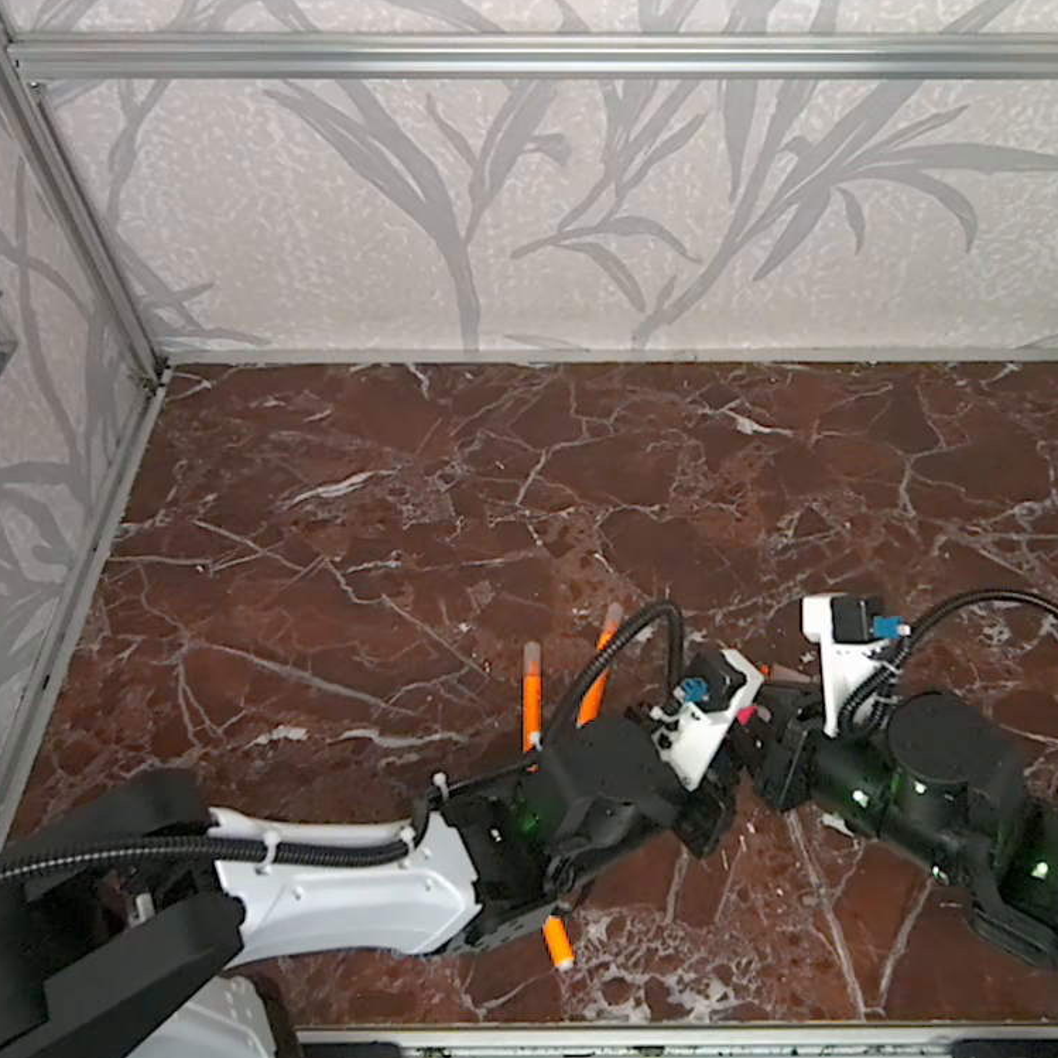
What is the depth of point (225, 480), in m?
1.127
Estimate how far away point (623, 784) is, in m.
0.612
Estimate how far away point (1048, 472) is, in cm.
113.4
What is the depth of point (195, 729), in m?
0.939
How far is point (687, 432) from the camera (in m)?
1.172
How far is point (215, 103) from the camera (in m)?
1.022
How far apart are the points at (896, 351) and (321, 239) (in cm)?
69.4
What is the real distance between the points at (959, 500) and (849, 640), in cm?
48.9
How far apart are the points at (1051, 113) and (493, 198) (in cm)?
57.6
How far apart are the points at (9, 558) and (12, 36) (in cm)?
48.7
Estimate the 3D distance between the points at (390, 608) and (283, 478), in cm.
21.3
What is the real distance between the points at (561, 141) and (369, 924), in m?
0.767
